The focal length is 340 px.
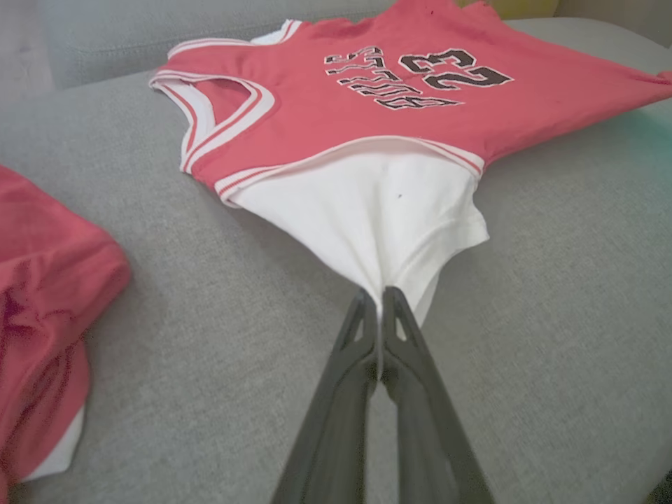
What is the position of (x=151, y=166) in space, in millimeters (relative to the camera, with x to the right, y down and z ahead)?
(-123, -57, 246)

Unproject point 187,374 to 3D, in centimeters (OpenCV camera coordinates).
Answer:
(-7.0, 5.8, 16.7)

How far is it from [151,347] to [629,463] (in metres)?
0.258

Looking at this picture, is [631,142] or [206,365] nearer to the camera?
[206,365]

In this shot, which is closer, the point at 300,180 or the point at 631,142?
the point at 300,180

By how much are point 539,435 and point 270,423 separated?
0.443ft

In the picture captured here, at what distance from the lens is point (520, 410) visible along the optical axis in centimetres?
16.4

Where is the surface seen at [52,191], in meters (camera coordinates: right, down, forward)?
(-0.179, -0.038, 0.234)

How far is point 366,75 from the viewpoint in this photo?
314 mm

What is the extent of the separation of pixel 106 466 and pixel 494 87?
1.202 ft

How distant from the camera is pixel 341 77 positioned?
0.311m

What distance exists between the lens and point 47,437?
0.469ft

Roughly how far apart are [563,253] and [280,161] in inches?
7.53

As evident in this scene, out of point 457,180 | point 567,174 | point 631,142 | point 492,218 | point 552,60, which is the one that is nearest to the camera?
point 457,180

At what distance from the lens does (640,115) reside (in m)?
0.311

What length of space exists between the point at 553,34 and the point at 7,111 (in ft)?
2.018

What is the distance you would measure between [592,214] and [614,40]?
422 mm

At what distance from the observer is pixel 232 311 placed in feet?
0.603

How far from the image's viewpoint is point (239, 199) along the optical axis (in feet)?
0.573

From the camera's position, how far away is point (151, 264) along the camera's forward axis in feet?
0.653

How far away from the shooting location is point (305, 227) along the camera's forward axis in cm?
14.5

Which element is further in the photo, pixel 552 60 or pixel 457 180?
pixel 552 60

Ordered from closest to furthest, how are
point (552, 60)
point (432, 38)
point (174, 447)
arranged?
point (174, 447) < point (552, 60) < point (432, 38)
